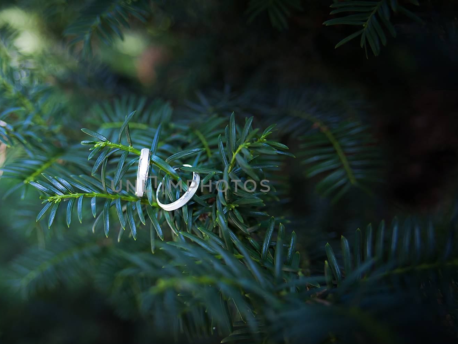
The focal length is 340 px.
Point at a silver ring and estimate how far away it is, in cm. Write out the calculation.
Position in the image: (142, 172)
Endpoints: (139, 197), (146, 149)
Size in the image = sqrt((146 - 139)**2 + (197 - 149)**2) = 49 px
Real size ~ 2.0 cm
Distance from the camera = focal length * real size / size in the image = 340 * 2.0 / 49 = 13.9 cm
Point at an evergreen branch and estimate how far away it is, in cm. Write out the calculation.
Position in the image: (89, 196)
Endpoints: (42, 198), (140, 199)
Size in the image = sqrt((140 - 42)**2 + (199 - 198)**2) = 98 px
Real size ~ 4.3 cm
Distance from the camera = focal length * real size / size in the image = 340 * 4.3 / 98 = 14.9 cm
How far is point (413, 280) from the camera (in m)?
0.132
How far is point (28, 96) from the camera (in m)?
0.216
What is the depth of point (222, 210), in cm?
15.0
